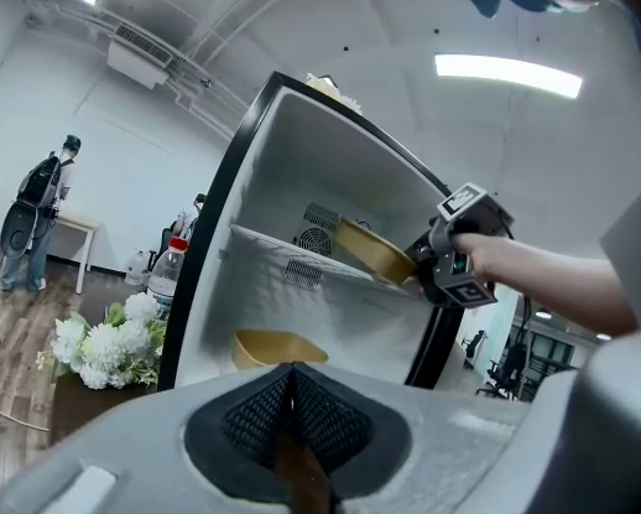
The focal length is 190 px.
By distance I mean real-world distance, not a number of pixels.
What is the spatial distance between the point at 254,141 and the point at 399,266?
27.6cm

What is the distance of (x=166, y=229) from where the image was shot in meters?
2.11

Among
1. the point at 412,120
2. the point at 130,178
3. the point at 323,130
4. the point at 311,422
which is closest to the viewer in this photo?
the point at 311,422

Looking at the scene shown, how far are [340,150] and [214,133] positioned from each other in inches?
136.38

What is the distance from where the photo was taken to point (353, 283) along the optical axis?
1.646ft

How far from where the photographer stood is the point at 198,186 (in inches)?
99.96

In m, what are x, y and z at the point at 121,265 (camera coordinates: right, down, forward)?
(-2.777, 0.072, 1.774)

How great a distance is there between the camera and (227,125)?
8.302ft

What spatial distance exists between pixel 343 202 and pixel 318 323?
316 millimetres

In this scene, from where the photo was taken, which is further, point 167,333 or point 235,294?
point 235,294

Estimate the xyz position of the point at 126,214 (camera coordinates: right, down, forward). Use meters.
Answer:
(-2.659, -0.655, 1.778)

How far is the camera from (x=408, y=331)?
0.34m

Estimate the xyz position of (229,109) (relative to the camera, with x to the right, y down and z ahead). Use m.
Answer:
(-1.449, -2.558, 2.513)

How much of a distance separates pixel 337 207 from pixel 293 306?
0.27 metres

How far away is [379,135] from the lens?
0.27 metres

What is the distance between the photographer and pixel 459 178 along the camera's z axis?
3282mm

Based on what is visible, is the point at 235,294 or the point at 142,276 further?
the point at 142,276

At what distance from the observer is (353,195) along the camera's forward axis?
0.43 metres

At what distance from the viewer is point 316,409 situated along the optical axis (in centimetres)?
7.2

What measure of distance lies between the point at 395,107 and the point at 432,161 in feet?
4.32

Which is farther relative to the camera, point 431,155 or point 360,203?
point 431,155

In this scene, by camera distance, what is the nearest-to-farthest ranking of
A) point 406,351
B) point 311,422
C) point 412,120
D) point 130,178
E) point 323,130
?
point 311,422
point 323,130
point 406,351
point 130,178
point 412,120

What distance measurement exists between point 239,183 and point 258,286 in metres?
0.26
